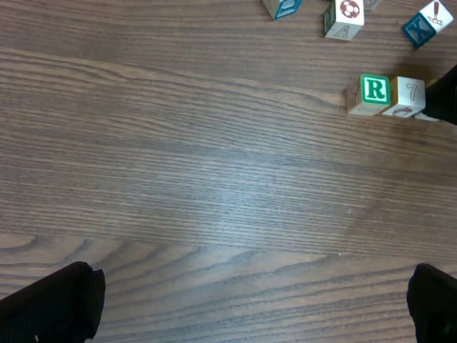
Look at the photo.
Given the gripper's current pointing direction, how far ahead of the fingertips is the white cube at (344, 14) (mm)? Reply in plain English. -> 273 mm along the approach axis.
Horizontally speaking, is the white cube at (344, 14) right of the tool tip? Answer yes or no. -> Yes
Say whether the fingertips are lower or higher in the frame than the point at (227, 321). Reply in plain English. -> In the frame, the fingertips appear higher than the point at (227, 321).
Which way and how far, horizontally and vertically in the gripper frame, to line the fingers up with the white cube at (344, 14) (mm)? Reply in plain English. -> Move the gripper 99 mm to the right and 78 mm up.
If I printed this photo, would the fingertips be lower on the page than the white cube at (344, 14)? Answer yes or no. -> Yes.
